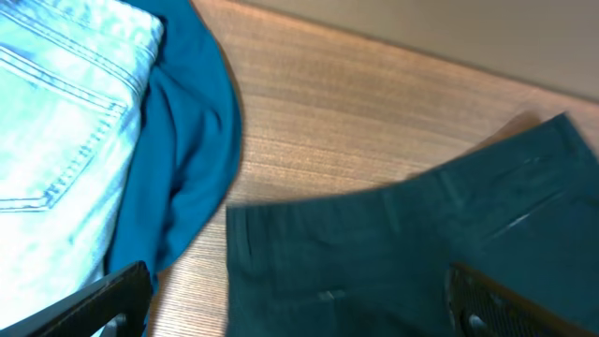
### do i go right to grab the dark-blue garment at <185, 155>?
no

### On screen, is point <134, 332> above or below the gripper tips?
below

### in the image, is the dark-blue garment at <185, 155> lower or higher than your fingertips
higher

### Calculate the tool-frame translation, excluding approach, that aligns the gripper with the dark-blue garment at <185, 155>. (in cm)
11 cm left, 4 cm down

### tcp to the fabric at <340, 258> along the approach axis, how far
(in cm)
18 cm

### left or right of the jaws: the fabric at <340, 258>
right

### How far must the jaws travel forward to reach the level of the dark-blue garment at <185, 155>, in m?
0.20 m

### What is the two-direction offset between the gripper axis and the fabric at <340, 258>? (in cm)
4 cm right, 15 cm down

